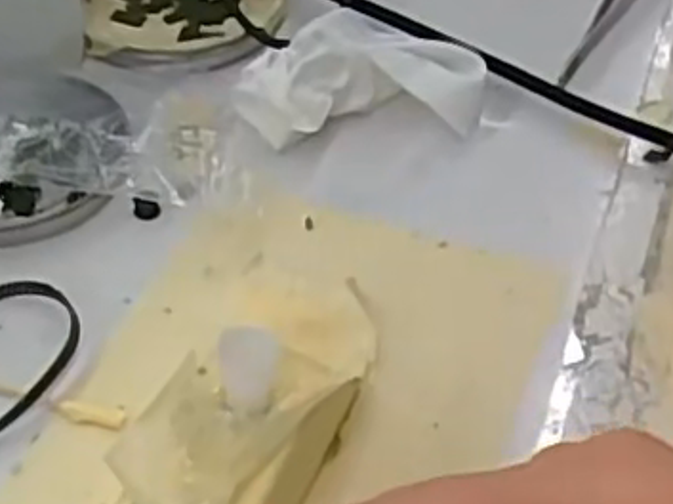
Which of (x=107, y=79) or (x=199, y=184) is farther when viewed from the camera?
(x=107, y=79)

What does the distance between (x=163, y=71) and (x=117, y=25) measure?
4.5cm

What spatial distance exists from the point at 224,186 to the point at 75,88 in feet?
0.243

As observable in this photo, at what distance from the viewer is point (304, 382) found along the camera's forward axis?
27.9cm

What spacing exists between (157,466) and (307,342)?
5.2 centimetres

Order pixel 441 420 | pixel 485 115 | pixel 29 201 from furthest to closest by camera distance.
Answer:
pixel 485 115 > pixel 29 201 > pixel 441 420

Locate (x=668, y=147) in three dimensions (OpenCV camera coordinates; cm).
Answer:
(10.7, -3.4, 38.9)

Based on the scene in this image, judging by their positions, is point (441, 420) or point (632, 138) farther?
point (632, 138)

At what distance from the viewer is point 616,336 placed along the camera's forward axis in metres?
0.336

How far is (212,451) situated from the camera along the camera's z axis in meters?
0.263

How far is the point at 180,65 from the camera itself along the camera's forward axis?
410mm

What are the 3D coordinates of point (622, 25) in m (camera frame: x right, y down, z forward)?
(0.107, -0.086, 0.450)

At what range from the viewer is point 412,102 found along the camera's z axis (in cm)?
39.6

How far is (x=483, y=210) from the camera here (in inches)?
14.61

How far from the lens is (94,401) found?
30.9cm

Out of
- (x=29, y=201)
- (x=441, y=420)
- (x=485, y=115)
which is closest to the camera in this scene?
(x=441, y=420)

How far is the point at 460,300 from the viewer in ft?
1.133

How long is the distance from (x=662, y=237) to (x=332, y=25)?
0.434 feet

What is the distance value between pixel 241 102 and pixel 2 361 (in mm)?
120

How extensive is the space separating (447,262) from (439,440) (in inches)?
2.53

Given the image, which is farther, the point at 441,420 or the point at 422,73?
the point at 422,73

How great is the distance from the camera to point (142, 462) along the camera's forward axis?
0.835 feet

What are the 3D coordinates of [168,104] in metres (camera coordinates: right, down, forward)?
(-0.056, -0.049, 0.384)
